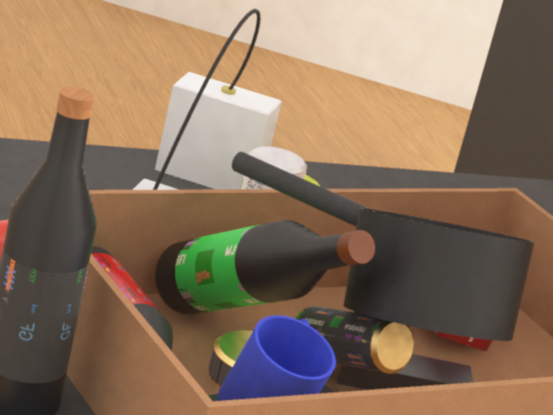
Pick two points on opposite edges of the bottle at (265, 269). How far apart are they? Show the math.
Physical size ≈ 7.4 cm
Edge pixels: (259, 225), (270, 302)
Apparent size = sqrt((270 - 259)^2 + (302 - 225)^2) = 78 px
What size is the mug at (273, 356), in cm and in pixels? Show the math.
Physical size ≈ 8.7 cm
Edge pixels: (236, 359), (333, 352)
Apparent size = sqrt((333 - 236)^2 + (359 - 352)^2) = 97 px
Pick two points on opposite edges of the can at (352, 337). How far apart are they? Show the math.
Physical size ≈ 5.1 cm
Edge pixels: (348, 365), (357, 313)
Apparent size = sqrt((357 - 348)^2 + (365 - 313)^2) = 53 px
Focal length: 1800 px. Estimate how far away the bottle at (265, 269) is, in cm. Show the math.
Depth = focal length * physical size / apparent size = 1800 * 7.4 / 78 = 170.8 cm
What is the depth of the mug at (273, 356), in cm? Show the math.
Depth = focal length * physical size / apparent size = 1800 * 8.7 / 97 = 161.4 cm
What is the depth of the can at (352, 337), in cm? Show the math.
Depth = focal length * physical size / apparent size = 1800 * 5.1 / 53 = 173.2 cm
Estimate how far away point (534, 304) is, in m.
2.027
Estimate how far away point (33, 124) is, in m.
4.003
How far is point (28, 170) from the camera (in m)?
2.100
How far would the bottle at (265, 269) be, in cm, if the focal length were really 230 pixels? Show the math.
Depth = focal length * physical size / apparent size = 230 * 7.4 / 78 = 21.8 cm
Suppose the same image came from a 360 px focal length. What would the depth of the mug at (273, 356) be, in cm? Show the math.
Depth = focal length * physical size / apparent size = 360 * 8.7 / 97 = 32.3 cm
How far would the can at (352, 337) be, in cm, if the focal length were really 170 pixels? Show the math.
Depth = focal length * physical size / apparent size = 170 * 5.1 / 53 = 16.4 cm
